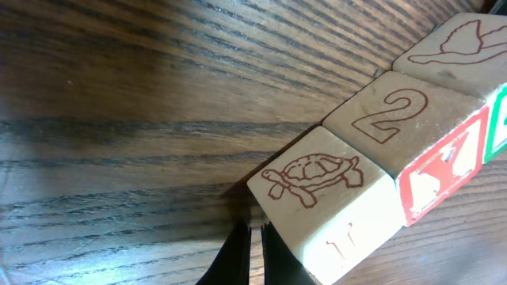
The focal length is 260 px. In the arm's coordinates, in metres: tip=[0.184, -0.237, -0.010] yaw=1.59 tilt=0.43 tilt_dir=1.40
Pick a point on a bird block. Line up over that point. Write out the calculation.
Bird block: pixel (456, 59)
Where the gripper would land: (249, 228)
Gap right in the picture ≈ 0.065 m
Gap up in the picture ≈ 0.060 m
Picture right, in the arm's axes = (cos(yaw), sin(yaw)) = (cos(1.59), sin(1.59)) = (-0.019, 1.000)
Picture up, in the arm's axes = (-sin(yaw), cos(yaw)) = (-1.000, -0.019)
Move = gap right · picture right + gap up · picture up = 0.065 · (-0.019, 1.000) + 0.060 · (-1.000, -0.019) = (-0.061, 0.064) m
Target = tip + move = (0.184, -0.237) + (-0.061, 0.064) = (0.123, -0.173) m
Length of the move = √((-0.061)² + 0.064²) = 0.088 m
Lined up before the move (within 0.02 m)? 0.088 ≥ 0.02, so no
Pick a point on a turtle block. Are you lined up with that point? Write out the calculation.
Turtle block: pixel (325, 191)
Where the gripper would land: (249, 228)
Gap right in the picture ≈ 0.017 m
Gap up in the picture ≈ 0.028 m
Picture right, in the arm's axes = (cos(yaw), sin(yaw)) = (cos(1.59), sin(1.59)) = (-0.019, 1.000)
Picture up, in the arm's axes = (-sin(yaw), cos(yaw)) = (-1.000, -0.019)
Move = gap right · picture right + gap up · picture up = 0.017 · (-0.019, 1.000) + 0.028 · (-1.000, -0.019) = (-0.028, 0.016) m
Target = tip + move = (0.184, -0.237) + (-0.028, 0.016) = (0.156, -0.221) m
Length of the move = √((-0.028)² + 0.016²) = 0.032 m
Lined up (within 0.02 m)? 0.032 ≥ 0.02, so no
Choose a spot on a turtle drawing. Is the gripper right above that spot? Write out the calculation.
Turtle drawing: pixel (318, 170)
Where the gripper would land: (249, 228)
Gap right in the picture ≈ 0.019 m
Gap up in the picture ≈ 0.030 m
Picture right, in the arm's axes = (cos(yaw), sin(yaw)) = (cos(1.59), sin(1.59)) = (-0.019, 1.000)
Picture up, in the arm's axes = (-sin(yaw), cos(yaw)) = (-1.000, -0.019)
Move = gap right · picture right + gap up · picture up = 0.019 · (-0.019, 1.000) + 0.030 · (-1.000, -0.019) = (-0.030, 0.018) m
Target = tip + move = (0.184, -0.237) + (-0.030, 0.018) = (0.154, -0.219) m
Length of the move = √((-0.030)² + 0.018²) = 0.035 m
Lined up (within 0.02 m)? 0.035 ≥ 0.02, so no
